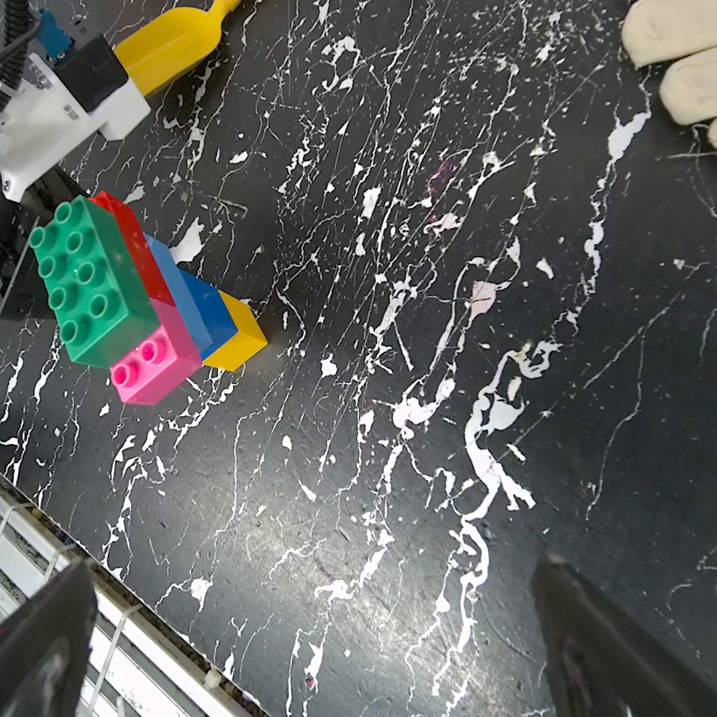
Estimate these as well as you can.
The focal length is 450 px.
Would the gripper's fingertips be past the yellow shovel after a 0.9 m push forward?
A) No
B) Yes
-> B
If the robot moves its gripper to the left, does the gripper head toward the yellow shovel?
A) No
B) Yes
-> B
